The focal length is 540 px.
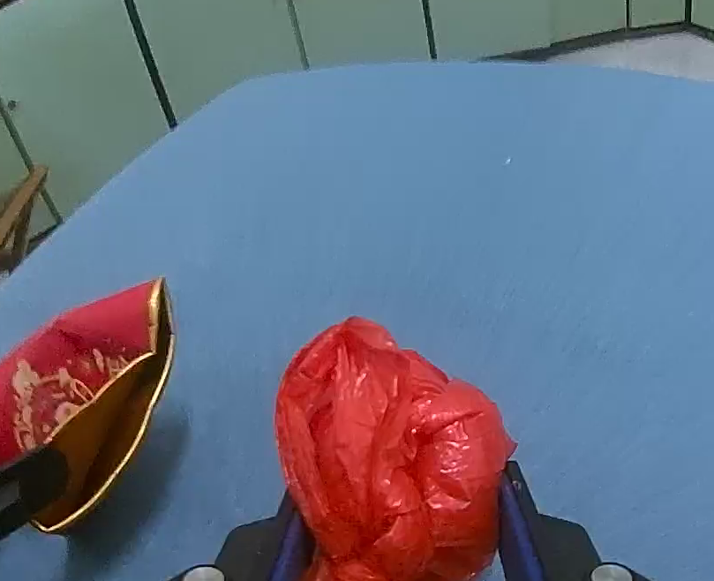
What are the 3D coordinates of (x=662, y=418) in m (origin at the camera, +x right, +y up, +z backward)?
(0.101, -0.041, -0.156)

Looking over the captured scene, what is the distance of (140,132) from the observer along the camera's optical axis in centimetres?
149.4

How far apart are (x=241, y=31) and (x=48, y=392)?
1529mm

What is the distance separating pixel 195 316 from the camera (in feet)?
0.822

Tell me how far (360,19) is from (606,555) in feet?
5.594

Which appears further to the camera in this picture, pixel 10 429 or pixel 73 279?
pixel 73 279

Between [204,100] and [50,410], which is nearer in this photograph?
[50,410]

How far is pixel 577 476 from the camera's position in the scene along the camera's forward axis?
0.149m

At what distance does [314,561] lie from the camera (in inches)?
3.84

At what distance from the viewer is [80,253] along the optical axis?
0.335 m

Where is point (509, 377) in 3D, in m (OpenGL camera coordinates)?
(0.053, -0.030, -0.184)

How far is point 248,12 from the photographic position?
1.424 meters

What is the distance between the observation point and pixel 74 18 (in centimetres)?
121.3

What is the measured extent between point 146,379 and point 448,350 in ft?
0.359

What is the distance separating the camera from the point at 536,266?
22.4cm

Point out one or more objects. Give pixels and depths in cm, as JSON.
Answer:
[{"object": "crumpled red plastic bag", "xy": [388, 442], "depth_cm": 10.2}]

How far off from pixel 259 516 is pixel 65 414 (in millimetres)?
76

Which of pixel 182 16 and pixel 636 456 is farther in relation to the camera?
pixel 182 16
